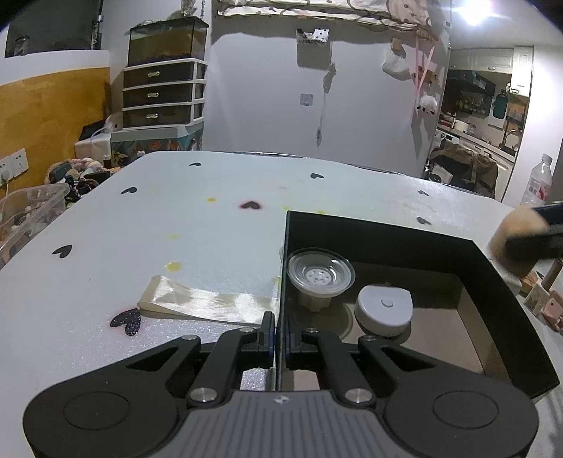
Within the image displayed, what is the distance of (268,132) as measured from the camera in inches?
44.05

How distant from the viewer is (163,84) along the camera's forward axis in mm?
786

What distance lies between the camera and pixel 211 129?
3.648 ft

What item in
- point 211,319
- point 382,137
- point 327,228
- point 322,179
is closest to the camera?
point 211,319

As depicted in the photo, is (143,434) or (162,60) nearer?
(143,434)

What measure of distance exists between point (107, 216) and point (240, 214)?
19.4 centimetres

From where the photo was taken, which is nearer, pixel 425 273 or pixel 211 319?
pixel 211 319

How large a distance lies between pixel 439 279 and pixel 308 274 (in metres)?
0.150

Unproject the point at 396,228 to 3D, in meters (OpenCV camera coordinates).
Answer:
(0.104, -0.026, 0.219)

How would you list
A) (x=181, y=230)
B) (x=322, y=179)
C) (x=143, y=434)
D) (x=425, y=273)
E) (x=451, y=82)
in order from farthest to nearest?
(x=451, y=82), (x=322, y=179), (x=181, y=230), (x=425, y=273), (x=143, y=434)

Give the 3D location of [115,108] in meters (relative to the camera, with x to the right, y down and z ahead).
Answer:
(-0.855, -0.767, 0.993)

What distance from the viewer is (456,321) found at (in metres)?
0.216

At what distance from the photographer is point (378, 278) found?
0.241m

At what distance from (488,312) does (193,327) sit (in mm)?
258

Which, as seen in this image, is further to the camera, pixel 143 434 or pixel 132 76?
pixel 132 76

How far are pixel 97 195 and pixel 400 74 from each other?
4.087 feet

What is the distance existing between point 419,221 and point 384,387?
1.313 feet

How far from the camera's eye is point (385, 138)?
1.095 metres

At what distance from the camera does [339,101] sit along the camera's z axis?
1.016m

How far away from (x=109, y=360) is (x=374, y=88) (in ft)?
4.227

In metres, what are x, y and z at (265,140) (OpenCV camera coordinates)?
(-0.072, -0.544, 1.140)

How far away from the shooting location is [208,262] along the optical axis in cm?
25.6

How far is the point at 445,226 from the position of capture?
1.315 feet
